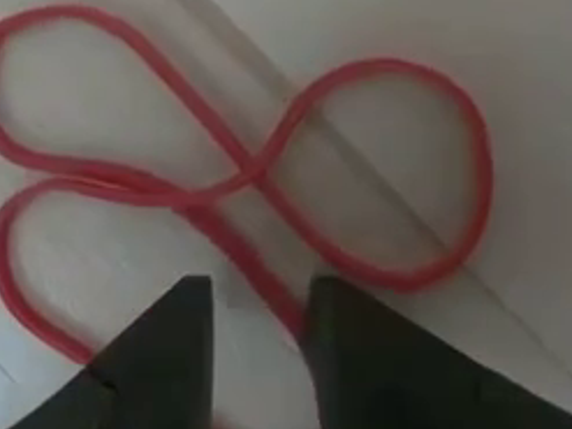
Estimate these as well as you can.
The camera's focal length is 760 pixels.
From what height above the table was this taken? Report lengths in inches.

4 inches

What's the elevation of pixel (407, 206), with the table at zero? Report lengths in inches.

0 inches

